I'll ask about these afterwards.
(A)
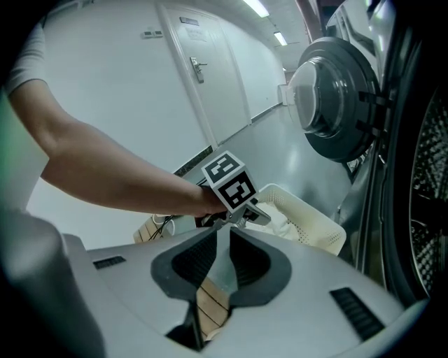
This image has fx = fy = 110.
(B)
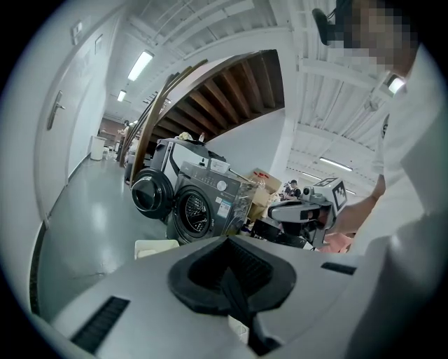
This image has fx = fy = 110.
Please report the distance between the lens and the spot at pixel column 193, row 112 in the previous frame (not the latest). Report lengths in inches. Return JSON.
{"result_in": 39.6}

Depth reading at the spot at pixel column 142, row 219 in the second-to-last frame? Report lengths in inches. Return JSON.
{"result_in": 31.8}

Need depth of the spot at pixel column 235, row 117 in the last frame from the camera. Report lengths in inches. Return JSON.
{"result_in": 79.0}

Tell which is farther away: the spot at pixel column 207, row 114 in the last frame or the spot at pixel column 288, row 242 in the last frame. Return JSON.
{"result": "spot at pixel column 207, row 114 in the last frame"}

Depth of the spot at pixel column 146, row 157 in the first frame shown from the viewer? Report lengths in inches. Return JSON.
{"result_in": 30.6}

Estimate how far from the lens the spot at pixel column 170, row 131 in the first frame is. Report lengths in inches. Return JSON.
{"result_in": 35.0}

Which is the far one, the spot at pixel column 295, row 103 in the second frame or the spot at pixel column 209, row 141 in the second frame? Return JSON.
{"result": "spot at pixel column 209, row 141 in the second frame"}

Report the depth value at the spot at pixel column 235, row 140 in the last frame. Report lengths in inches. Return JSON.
{"result_in": 89.2}

